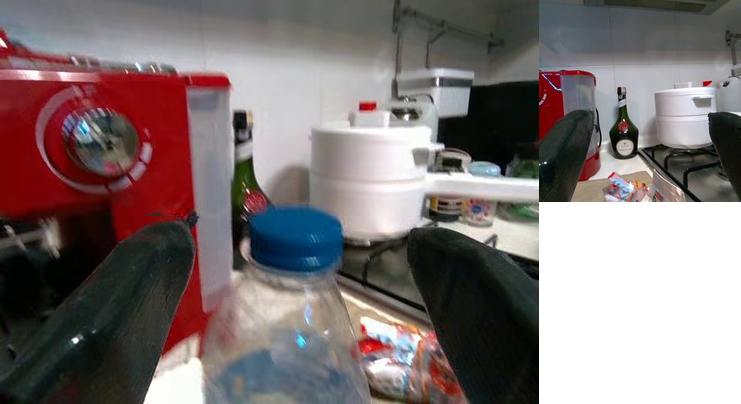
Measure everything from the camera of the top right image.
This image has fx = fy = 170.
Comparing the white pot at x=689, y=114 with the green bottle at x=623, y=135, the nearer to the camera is the white pot.
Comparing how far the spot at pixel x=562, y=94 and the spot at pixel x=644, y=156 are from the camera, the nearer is the spot at pixel x=562, y=94.
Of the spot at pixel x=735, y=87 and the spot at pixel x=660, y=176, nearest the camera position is the spot at pixel x=660, y=176.
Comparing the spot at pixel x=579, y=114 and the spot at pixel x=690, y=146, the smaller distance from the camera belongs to the spot at pixel x=579, y=114.
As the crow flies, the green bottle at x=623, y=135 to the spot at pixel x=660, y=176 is 15.1 inches.
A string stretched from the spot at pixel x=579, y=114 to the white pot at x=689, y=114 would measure 16.6 inches.
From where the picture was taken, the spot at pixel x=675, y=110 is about 18.9 inches away.
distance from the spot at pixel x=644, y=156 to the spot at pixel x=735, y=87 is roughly 15.6 inches
